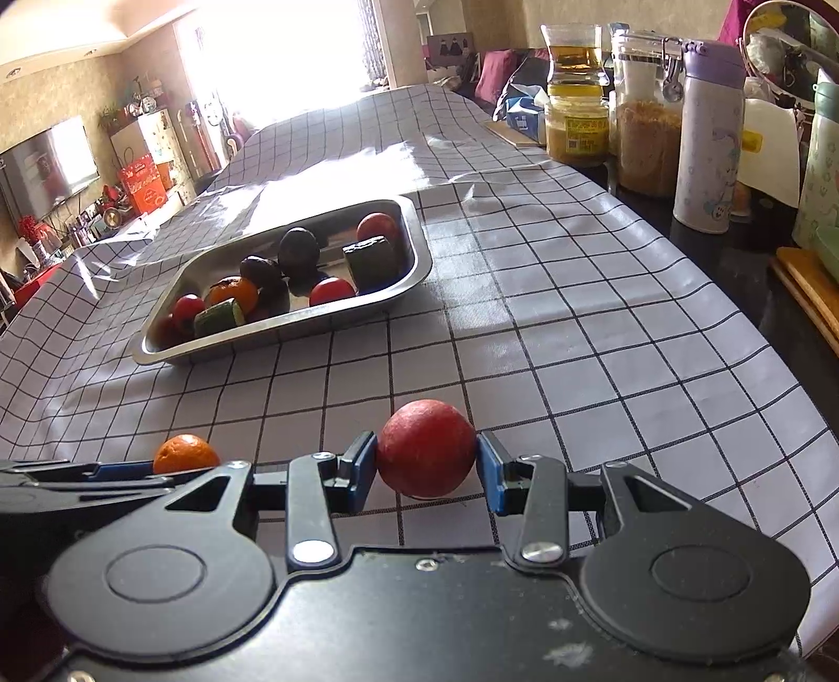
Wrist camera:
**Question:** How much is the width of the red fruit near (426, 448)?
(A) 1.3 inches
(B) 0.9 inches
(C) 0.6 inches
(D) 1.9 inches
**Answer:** A

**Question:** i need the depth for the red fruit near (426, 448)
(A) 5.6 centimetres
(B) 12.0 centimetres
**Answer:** B

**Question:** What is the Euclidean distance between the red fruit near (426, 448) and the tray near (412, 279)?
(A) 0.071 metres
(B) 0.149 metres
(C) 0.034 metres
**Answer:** B

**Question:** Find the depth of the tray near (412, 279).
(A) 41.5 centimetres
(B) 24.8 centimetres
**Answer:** B

